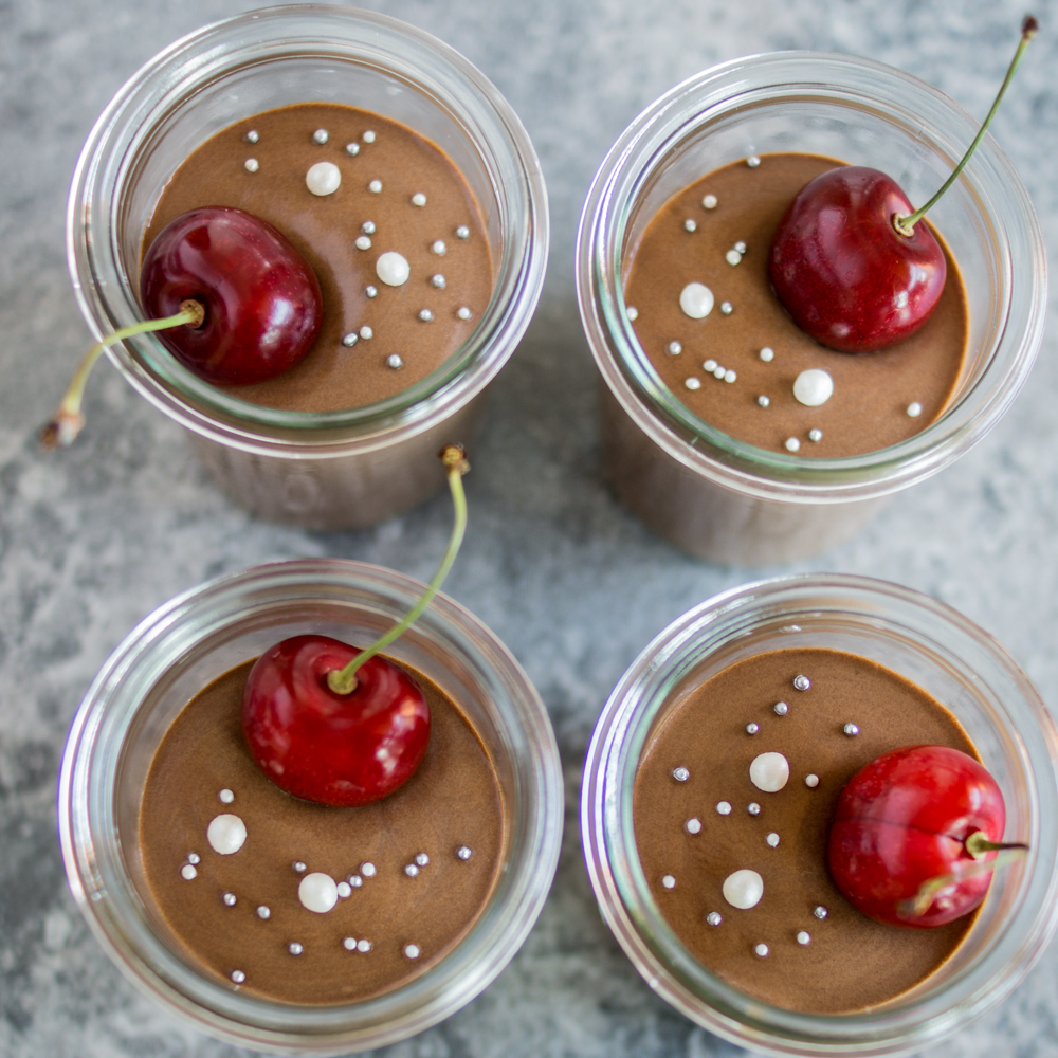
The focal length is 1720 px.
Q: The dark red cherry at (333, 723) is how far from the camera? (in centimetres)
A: 23.1 cm
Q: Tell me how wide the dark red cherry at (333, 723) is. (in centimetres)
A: 2.6 cm
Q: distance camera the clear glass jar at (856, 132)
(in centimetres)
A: 26.2 cm
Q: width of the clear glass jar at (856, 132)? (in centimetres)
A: 6.9 cm
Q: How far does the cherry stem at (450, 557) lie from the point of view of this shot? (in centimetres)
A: 22.5 cm
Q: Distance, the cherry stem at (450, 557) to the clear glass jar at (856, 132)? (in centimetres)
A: 9.5 cm
